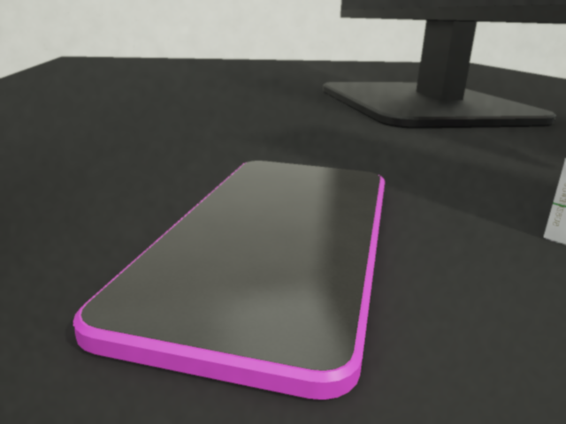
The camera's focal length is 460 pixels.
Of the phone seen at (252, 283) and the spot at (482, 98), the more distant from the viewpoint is the spot at (482, 98).
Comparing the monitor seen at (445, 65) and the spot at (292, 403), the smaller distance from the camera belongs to the spot at (292, 403).
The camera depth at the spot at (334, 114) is 433 mm.
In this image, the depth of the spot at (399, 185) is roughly 252 mm.
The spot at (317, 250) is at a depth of 160 mm.
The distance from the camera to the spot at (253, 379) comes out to 109 mm.
